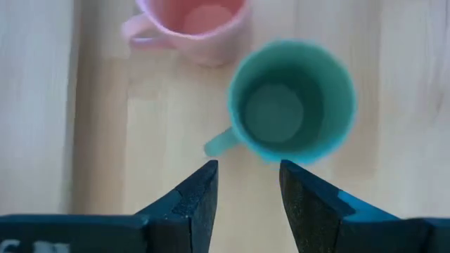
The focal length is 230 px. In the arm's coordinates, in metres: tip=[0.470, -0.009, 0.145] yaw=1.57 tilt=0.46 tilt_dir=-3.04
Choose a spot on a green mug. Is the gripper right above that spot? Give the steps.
Green mug: at (292, 102)
Spot straight below the gripper: (243, 159)
Offset right in the picture ≈ 0.054 m
Offset up in the picture ≈ 0.062 m
Picture right, in the arm's axes = (cos(yaw), sin(yaw)) = (cos(1.57), sin(1.57)) = (0.001, 1.000)
Picture up, in the arm's axes = (-sin(yaw), cos(yaw)) = (-1.000, 0.001)
Move = offset right * picture right + offset up * picture up = 0.054 * (0.001, 1.000) + 0.062 * (-1.000, 0.001) = (-0.062, 0.054) m
New position = tip + move = (0.470, -0.009) + (-0.062, 0.054) = (0.408, 0.045) m
Distance to move = sqrt((-0.062)^2 + 0.054^2) = 0.082 m
Lined up (within 0.02 m)? 0.082 >= 0.02, so no
